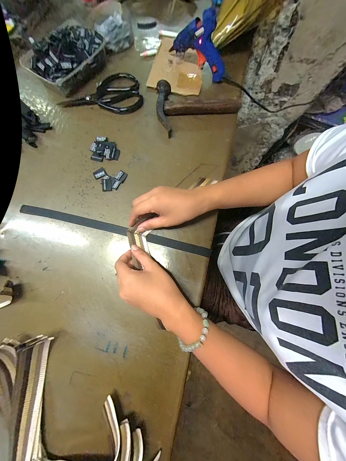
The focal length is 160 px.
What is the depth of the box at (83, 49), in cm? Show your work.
Edges: (40, 79), (120, 15)
Actual span ≈ 24.5 cm
Span in the image = √((120 − 40)² + (79 − 15)²) = 102 px
Depth = focal length × actual span / span in the image = 160 × 24.5 / 102 = 38.4 cm
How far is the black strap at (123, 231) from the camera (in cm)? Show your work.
Edges: (21, 207), (210, 253)
Actual span ≈ 37.1 cm
Span in the image = √((210 − 21)² + (253 − 207)²) = 195 px
Depth = focal length × actual span / span in the image = 160 × 37.1 / 195 = 30.4 cm
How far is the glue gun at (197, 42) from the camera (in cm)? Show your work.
Edges: (212, 5), (213, 82)
Actual span ≈ 16.7 cm
Span in the image = √((213 − 212)² + (82 − 5)²) = 77 px
Depth = focal length × actual span / span in the image = 160 × 16.7 / 77 = 34.7 cm
